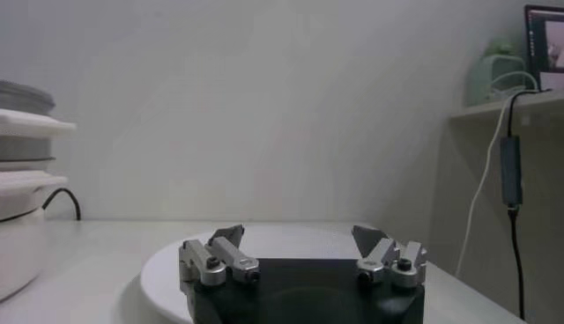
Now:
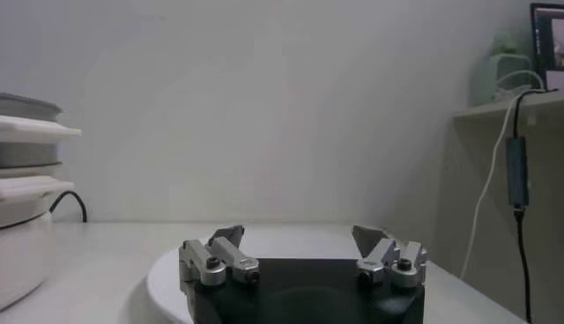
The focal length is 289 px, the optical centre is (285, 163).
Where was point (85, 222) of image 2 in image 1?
[78, 219]
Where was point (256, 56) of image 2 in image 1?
[253, 55]
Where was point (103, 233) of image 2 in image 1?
[97, 231]
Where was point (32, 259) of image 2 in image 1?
[23, 255]
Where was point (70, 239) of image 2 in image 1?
[63, 237]
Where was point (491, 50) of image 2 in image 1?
[485, 52]
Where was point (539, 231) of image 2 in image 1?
[533, 231]
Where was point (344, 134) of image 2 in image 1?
[340, 133]
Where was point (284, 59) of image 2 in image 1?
[280, 57]
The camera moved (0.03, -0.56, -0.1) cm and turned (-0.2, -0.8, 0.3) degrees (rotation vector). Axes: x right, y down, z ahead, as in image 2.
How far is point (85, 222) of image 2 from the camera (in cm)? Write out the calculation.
Match in image 1: (78, 219)
Lens distortion: small
Without the rotation = (78, 219) rotated by (0.2, 0.8, -0.3) degrees = (84, 218)
Shift in y = 218 - 222 = -4 px, too small to triangulate
Estimated depth: about 63.9 cm
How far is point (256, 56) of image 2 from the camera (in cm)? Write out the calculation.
Match in image 1: (253, 55)
Lens distortion: small
Without the rotation = (253, 55) rotated by (0.2, 0.8, -0.3) degrees = (256, 54)
Shift in y = 54 - 56 = -2 px, too small to triangulate
Estimated depth: about 66.6 cm
